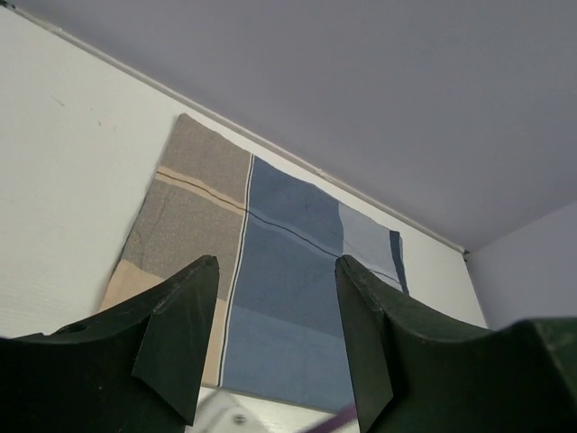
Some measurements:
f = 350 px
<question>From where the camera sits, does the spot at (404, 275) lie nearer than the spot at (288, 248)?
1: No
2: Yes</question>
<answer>1: No</answer>
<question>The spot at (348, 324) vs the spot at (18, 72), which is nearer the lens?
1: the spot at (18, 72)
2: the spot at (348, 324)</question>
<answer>2: the spot at (348, 324)</answer>
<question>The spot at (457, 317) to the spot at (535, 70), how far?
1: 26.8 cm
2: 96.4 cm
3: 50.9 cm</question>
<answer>3: 50.9 cm</answer>
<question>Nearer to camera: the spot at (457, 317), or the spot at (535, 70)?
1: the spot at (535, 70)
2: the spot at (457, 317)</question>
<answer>1: the spot at (535, 70)</answer>
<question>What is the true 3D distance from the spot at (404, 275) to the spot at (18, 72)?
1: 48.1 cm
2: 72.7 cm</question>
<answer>2: 72.7 cm</answer>
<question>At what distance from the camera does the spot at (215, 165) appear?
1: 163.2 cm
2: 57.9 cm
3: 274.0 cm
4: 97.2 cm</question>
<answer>2: 57.9 cm</answer>
